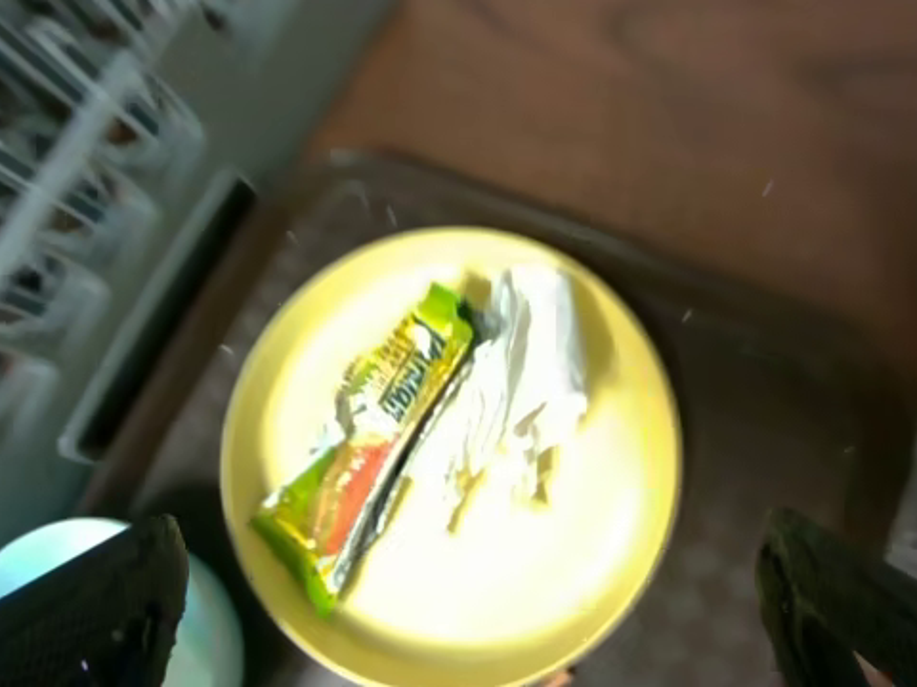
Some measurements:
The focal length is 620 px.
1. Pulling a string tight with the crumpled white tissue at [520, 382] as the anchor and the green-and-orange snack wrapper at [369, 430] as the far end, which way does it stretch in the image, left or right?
left
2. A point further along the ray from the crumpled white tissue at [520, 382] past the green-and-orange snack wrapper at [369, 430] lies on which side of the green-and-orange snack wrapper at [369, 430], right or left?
left
